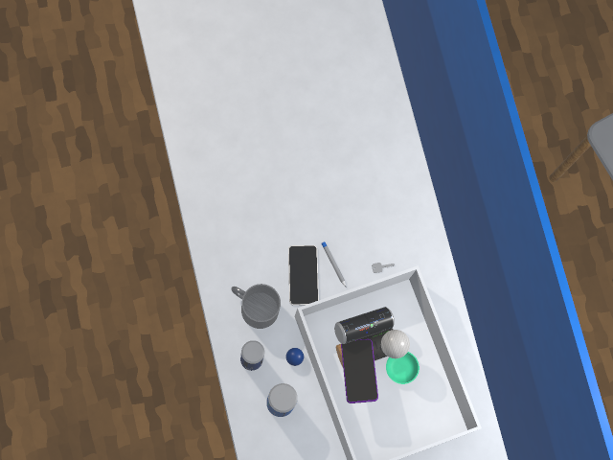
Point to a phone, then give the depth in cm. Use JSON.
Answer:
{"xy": [303, 274], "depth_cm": 300.9}

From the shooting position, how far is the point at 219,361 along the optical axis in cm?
295.6

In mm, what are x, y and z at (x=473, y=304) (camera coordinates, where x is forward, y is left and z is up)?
(3694, -493, -219)

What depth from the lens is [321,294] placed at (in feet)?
9.873

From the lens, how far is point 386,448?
2932 mm

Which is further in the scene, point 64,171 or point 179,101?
point 64,171

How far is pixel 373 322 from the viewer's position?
9.477ft

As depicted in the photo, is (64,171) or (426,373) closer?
(426,373)

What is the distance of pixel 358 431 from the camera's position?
2936 mm

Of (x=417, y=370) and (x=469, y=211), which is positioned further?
(x=469, y=211)

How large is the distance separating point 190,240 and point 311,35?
0.609m

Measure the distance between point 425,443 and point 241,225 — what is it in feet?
2.228

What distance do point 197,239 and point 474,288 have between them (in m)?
0.986

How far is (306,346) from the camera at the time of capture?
2966 millimetres

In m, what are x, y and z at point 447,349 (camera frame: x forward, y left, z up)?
(2.877, -0.325, -0.274)

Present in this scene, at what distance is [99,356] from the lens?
12.379 feet

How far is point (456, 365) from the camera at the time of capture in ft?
9.416

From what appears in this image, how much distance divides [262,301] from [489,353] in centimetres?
92.0
